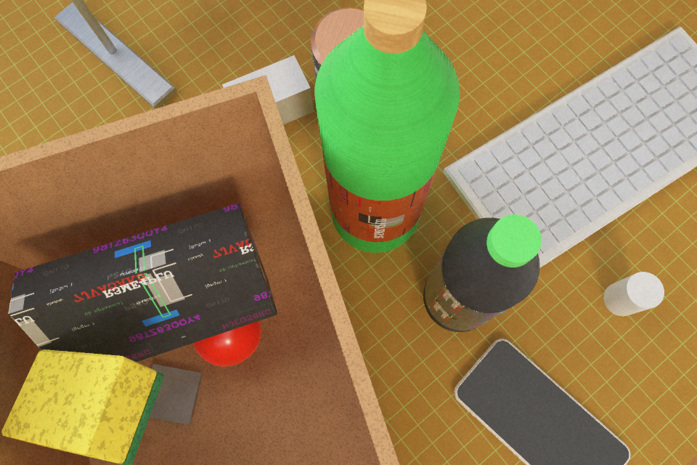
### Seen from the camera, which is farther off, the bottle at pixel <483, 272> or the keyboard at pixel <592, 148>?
The keyboard is further away.

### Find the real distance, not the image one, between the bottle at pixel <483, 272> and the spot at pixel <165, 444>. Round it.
I'd say 13 in.

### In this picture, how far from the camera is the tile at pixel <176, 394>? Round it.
21 in or so.

